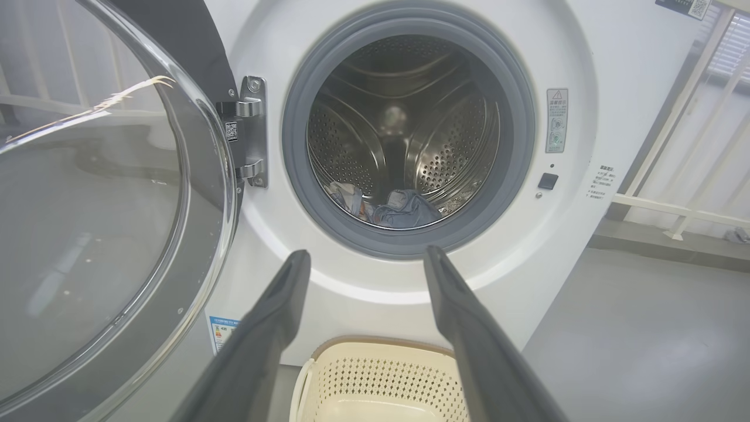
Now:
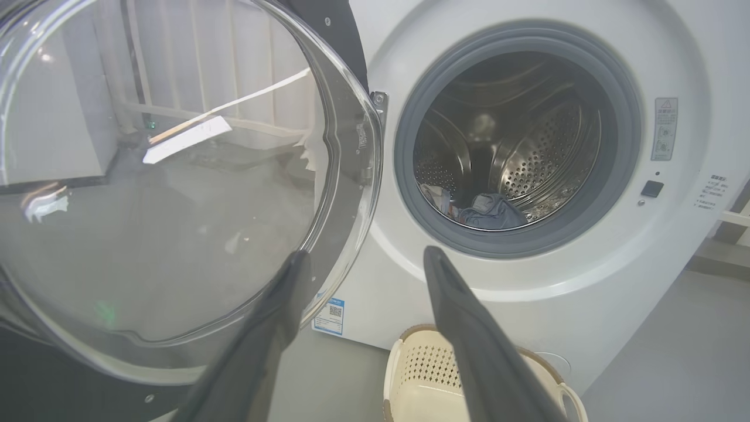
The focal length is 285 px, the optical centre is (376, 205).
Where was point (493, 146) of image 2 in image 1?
[406, 140]
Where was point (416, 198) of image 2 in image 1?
[315, 199]
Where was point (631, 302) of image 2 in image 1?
[534, 291]
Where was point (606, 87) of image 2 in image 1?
[500, 77]
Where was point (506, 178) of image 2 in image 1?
[421, 172]
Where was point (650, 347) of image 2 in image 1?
[556, 324]
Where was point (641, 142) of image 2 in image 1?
[535, 135]
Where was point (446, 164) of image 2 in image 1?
[361, 159]
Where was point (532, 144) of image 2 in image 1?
[443, 137]
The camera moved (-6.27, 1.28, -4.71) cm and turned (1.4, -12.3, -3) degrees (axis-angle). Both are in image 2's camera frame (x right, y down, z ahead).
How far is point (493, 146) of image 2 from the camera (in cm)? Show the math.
Same point in image 1: (406, 140)
Lens distortion: small
With the camera's turn undone = (406, 140) rotated by (-1.4, 12.3, 3) degrees = (473, 148)
Shift in x = 473 - 493 = -20 px
Pixels from centre = 473 - 376 = 97 px
Depth = (focal length * move right - pixels from centre * move ahead) / shift = (285 * (-6.27) - 97 * (-4.71)) / (-20) = (-1786.95 - (-456.87)) / (-20) = -1330.08 / (-20) = 66.5 cm
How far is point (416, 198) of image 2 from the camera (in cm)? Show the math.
Same point in image 1: (315, 199)
Lens distortion: small
With the camera's turn undone = (315, 199) rotated by (-1.4, 12.3, 3) degrees = (377, 205)
Shift in x = 377 - 416 = -39 px
Pixels from centre = 377 - 376 = 1 px
Depth = (focal length * move right - pixels from centre * move ahead) / shift = (285 * (-6.27) - 1 * (-4.71)) / (-39) = (-1786.95 - (-4.71)) / (-39) = -1782.24 / (-39) = 45.7 cm
